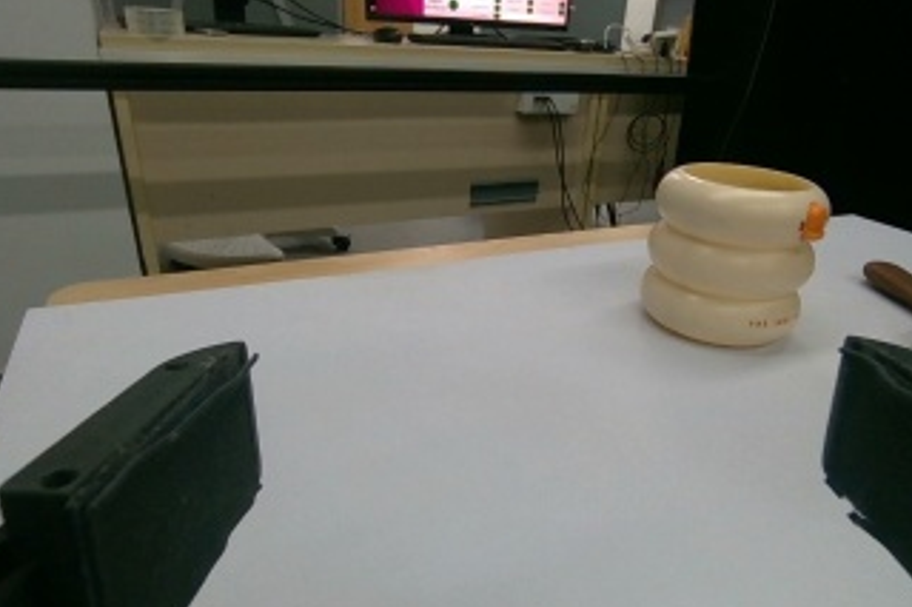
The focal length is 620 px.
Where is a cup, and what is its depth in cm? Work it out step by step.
Position in the image: (731, 255)
Opposite edges: (648, 240), (813, 270)
Span in the image = √((813 - 648)² + (270 - 240)²) = 168 px
Actual span ≈ 9.9 cm
Depth = focal length · actual span / span in the image = 620 · 9.9 / 168 = 36.5 cm
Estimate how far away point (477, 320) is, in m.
0.410
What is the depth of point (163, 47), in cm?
118.0
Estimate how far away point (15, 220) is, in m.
1.214
